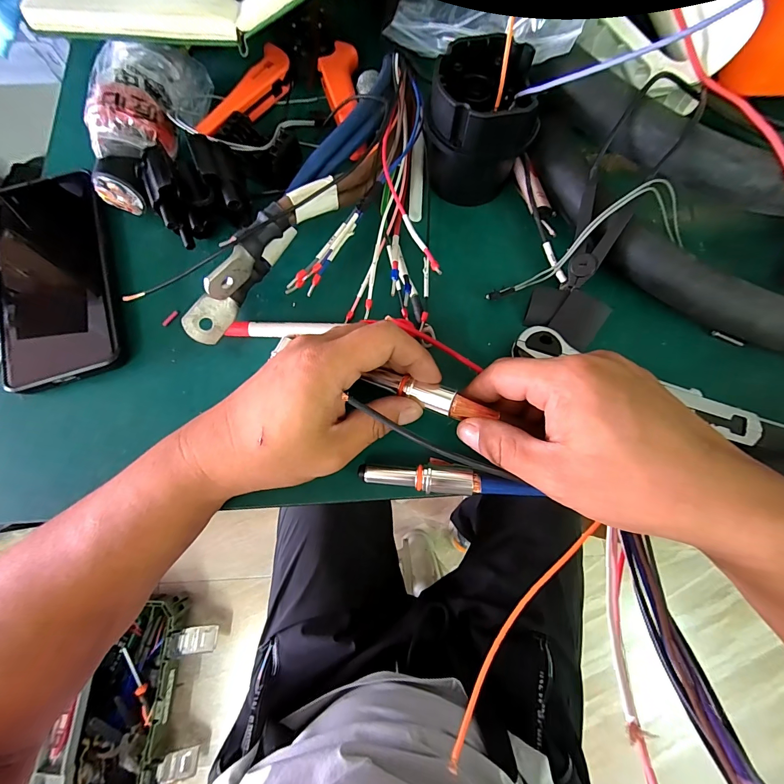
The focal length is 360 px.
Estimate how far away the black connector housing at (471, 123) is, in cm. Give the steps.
Edge pixels: (479, 35), (479, 205)
Actual size ≈ 11.9 cm
Apparent size = 205 − 35 = 170 px
Depth = focal length × actual size ÷ apparent size = 360 × 11.9 ÷ 170 = 25.2 cm
